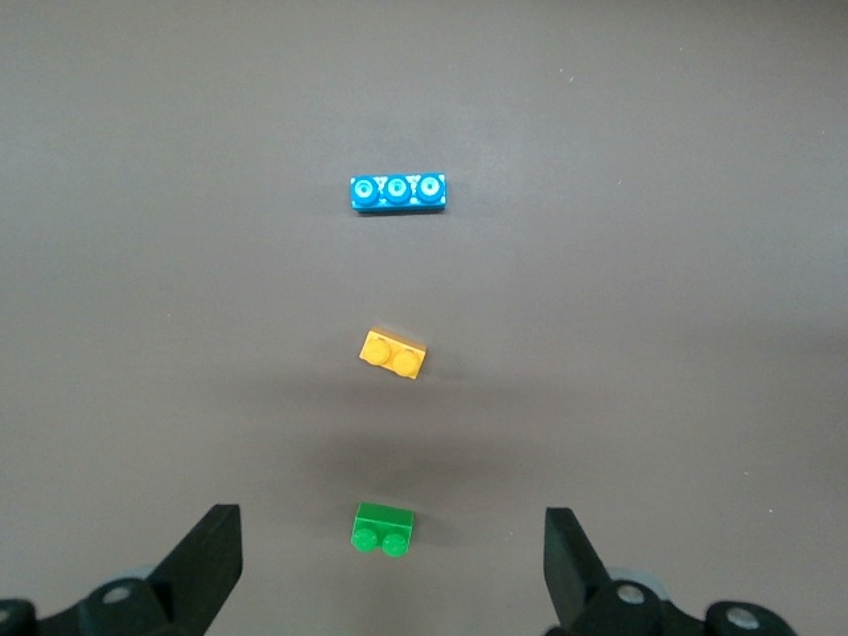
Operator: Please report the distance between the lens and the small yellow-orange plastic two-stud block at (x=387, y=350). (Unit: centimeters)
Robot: 52.0 cm
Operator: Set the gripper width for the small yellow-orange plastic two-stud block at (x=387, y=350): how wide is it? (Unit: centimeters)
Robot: 3.7 cm
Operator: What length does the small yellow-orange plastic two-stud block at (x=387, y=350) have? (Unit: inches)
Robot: 2.4 in
